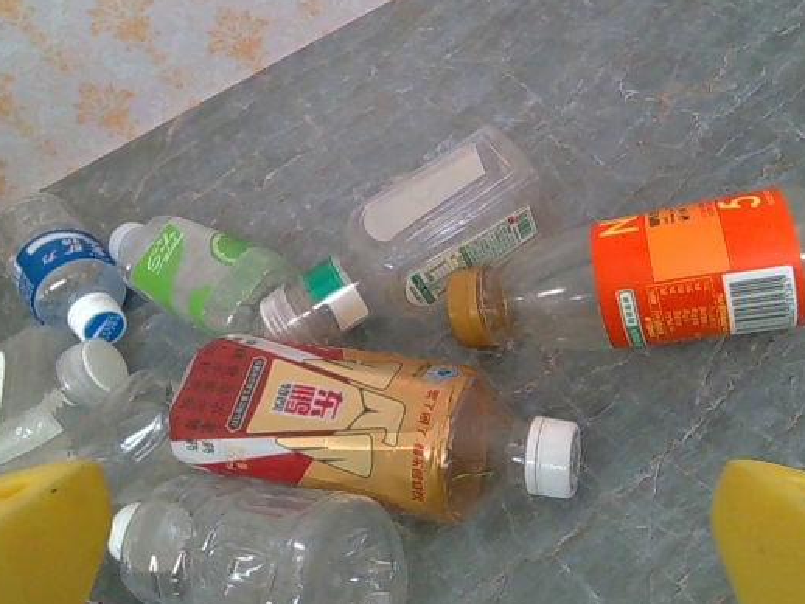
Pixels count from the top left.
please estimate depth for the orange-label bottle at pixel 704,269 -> Approx. 237 millimeters
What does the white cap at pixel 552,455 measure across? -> Approx. 21 millimeters
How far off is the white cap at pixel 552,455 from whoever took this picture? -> Approx. 231 millimeters
